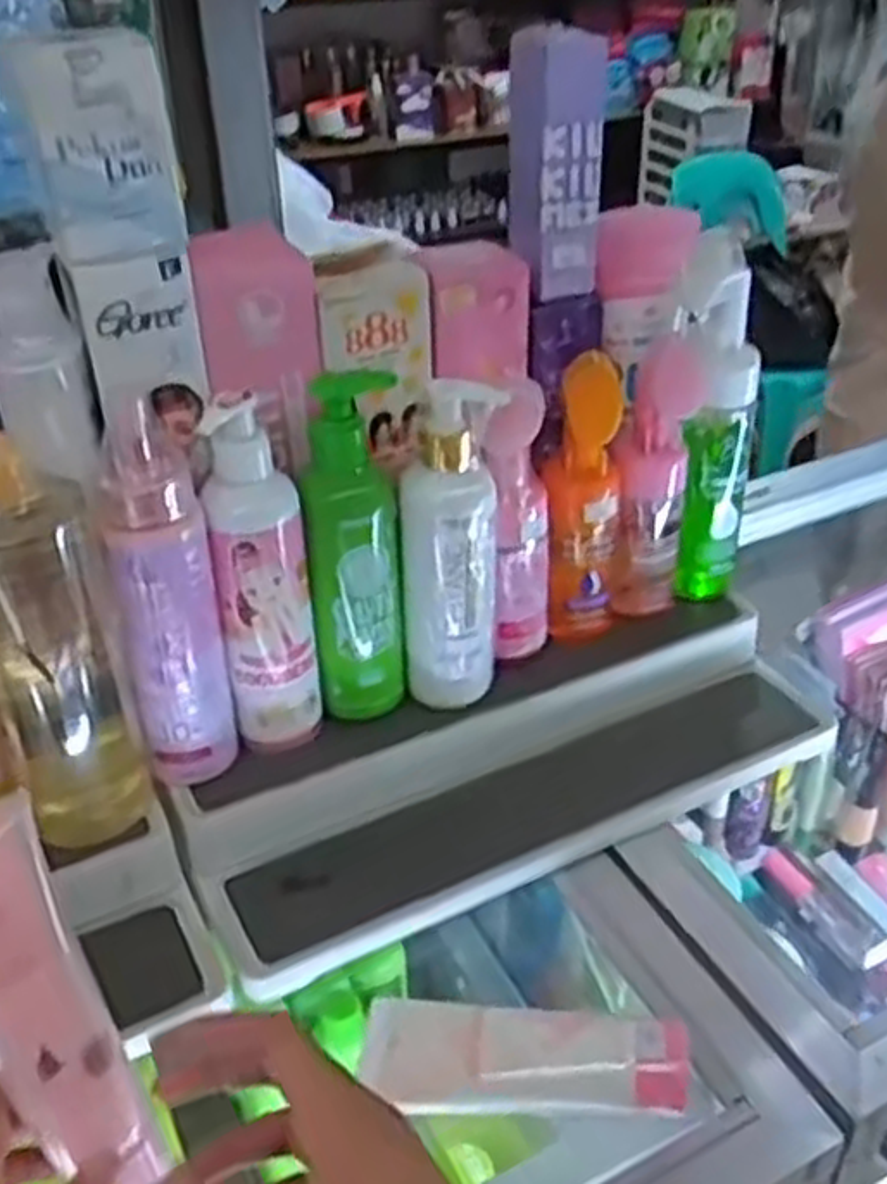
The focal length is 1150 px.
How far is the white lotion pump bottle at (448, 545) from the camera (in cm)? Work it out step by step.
Endpoints: (456, 380), (440, 710)
Real size ~ 17.2 cm
Size in the image = sqrt((456 - 440)**2 + (710 - 380)**2) = 330 px
Depth = focal length * real size / size in the image = 1150 * 17.2 / 330 = 59.9 cm
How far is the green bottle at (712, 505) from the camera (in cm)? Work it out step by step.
Endpoints: (720, 408), (707, 601)
Real size ~ 11.7 cm
Size in the image = sqrt((720 - 707)**2 + (601 - 408)**2) = 193 px
Depth = focal length * real size / size in the image = 1150 * 11.7 / 193 = 69.7 cm
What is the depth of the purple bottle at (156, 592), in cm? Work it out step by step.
Endpoints: (129, 400), (205, 782)
Real size ~ 18.4 cm
Size in the image = sqrt((205 - 129)**2 + (782 - 400)**2) = 389 px
Depth = focal length * real size / size in the image = 1150 * 18.4 / 389 = 54.4 cm
